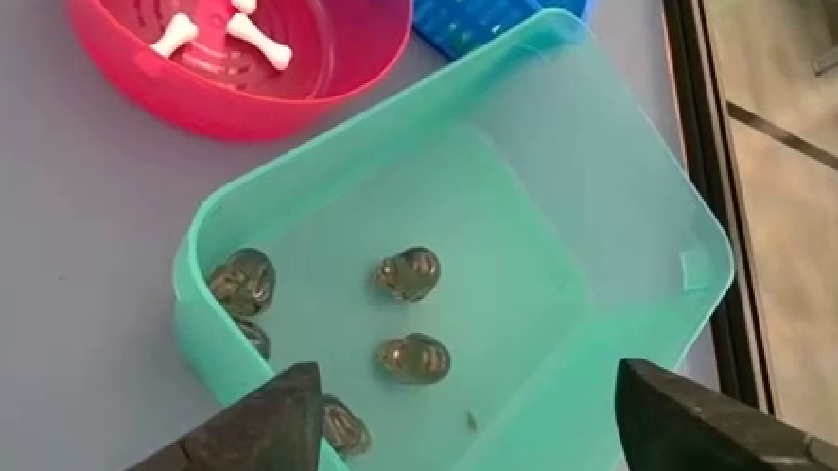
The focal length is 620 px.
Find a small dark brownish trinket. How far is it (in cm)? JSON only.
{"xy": [244, 275], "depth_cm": 18.3}
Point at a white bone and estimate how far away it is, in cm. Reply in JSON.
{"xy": [241, 29], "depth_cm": 22.1}
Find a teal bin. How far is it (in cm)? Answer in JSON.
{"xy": [506, 167], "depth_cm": 28.4}
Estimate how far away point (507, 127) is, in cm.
27.4
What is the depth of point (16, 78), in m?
0.185
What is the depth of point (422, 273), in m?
0.220
